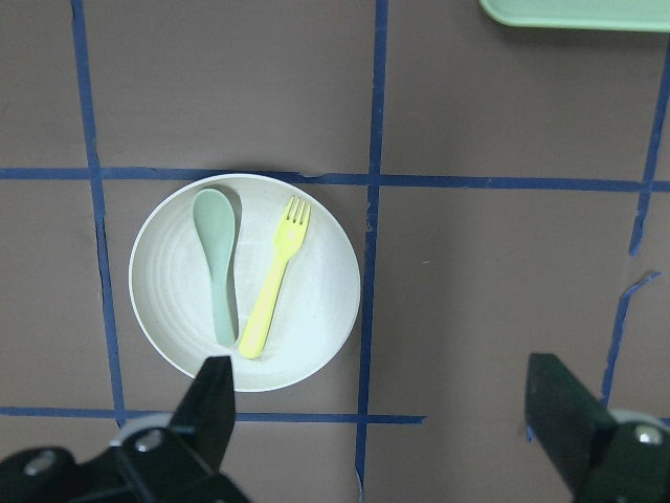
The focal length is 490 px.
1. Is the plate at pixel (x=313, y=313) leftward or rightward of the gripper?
Should be left.
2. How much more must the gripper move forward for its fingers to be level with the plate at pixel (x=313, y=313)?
I'd say 286 millimeters.
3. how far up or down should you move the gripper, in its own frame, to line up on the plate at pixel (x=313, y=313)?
Move 81 millimeters down.
